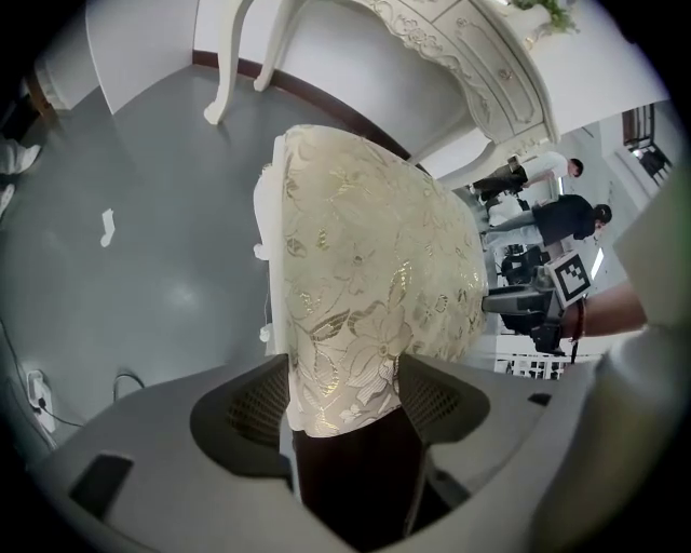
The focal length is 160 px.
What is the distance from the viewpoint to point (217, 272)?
1.241 feet

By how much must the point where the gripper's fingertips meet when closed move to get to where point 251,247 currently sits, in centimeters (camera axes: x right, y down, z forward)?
(-27.3, -13.7, 32.4)

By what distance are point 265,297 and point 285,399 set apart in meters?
0.407

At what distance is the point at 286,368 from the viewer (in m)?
0.074

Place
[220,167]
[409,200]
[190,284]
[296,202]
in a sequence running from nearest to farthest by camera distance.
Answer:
[296,202] < [409,200] < [190,284] < [220,167]

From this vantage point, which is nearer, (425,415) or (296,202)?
(425,415)

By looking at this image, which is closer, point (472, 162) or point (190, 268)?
point (190, 268)

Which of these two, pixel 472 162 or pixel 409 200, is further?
pixel 472 162

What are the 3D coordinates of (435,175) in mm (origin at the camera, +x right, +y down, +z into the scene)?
(615, -672, 896)

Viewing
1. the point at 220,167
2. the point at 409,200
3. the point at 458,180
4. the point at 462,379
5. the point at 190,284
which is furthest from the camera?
the point at 458,180

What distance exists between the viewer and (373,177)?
0.124 m

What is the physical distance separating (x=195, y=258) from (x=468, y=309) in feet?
1.946

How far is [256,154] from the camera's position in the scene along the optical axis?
489 mm

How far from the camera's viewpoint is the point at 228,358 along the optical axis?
35.1 cm

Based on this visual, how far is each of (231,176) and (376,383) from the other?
66.5 cm

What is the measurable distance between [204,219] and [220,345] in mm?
357

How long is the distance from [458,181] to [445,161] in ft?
1.499

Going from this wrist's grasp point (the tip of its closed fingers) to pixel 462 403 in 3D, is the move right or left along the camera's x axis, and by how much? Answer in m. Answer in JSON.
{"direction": "right", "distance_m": 0.030}

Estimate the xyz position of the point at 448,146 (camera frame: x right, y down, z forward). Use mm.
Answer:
(594, -734, 677)

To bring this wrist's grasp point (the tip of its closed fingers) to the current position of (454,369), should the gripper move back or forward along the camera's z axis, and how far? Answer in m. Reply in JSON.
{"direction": "back", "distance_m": 0.056}

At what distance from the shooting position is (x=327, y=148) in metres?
0.108

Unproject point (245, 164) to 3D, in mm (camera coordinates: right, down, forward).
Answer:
(-348, -402, 467)

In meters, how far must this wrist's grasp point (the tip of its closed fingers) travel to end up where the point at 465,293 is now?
0.169

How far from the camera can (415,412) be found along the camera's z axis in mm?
63

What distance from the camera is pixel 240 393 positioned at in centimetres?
4.2

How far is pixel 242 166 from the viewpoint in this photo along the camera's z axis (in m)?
0.460

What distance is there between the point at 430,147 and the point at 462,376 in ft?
3.460
